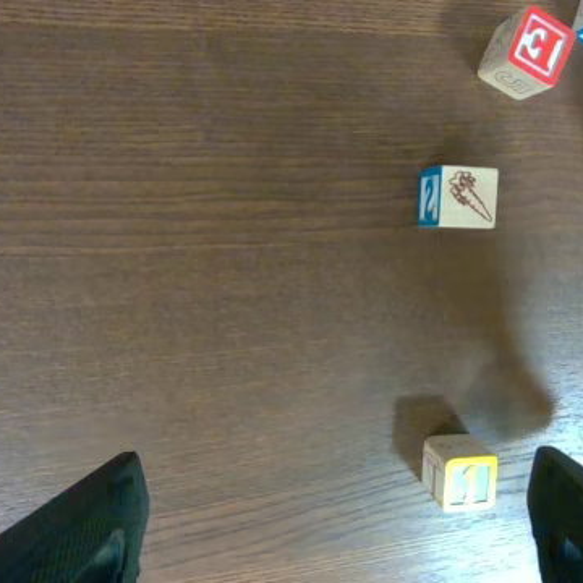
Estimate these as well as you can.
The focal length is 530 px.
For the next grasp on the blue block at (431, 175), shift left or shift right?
Right.

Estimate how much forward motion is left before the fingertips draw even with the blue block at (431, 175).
Roughly 19.3 centimetres.

